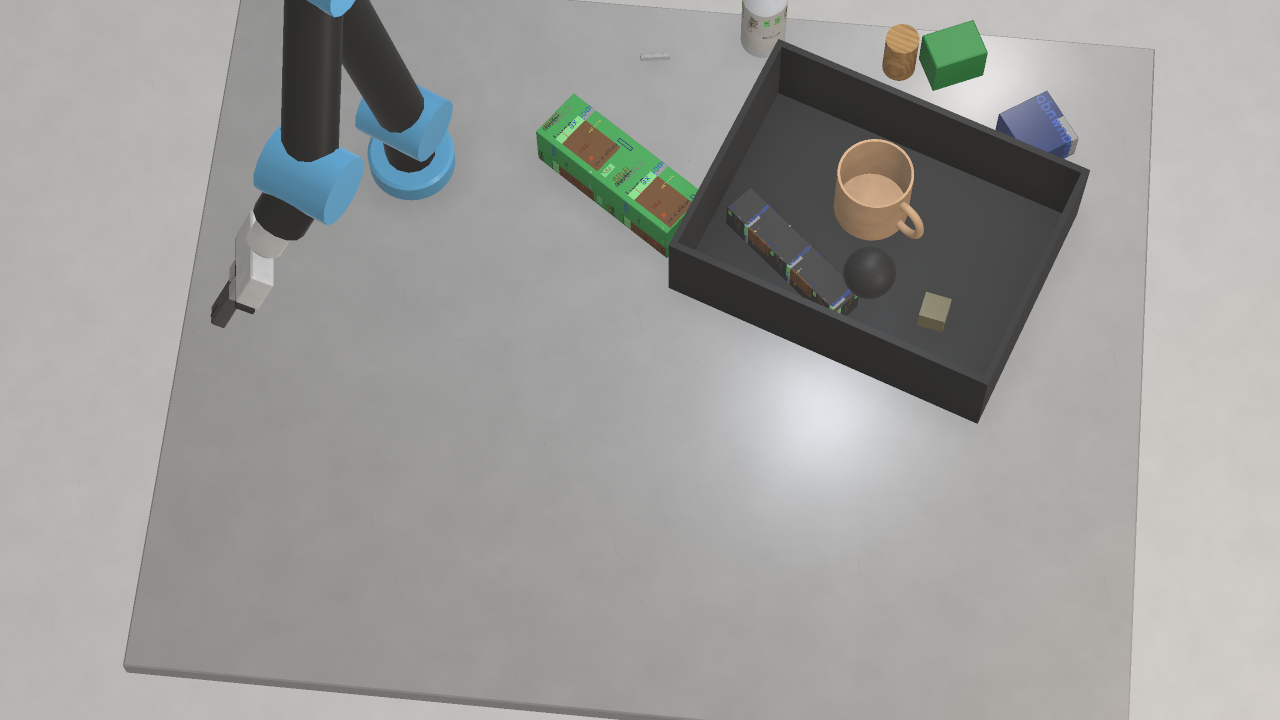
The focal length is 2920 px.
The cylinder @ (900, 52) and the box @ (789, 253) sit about 1 foot from each other.
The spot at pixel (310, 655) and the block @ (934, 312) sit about 3 feet from each other.
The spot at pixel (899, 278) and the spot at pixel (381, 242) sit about 2 feet from each other.
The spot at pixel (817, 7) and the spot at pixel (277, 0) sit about 3 feet from each other.
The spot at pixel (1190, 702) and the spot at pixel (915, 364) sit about 3 feet from each other.
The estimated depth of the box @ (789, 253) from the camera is 11 feet.
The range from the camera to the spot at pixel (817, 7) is 14 feet.
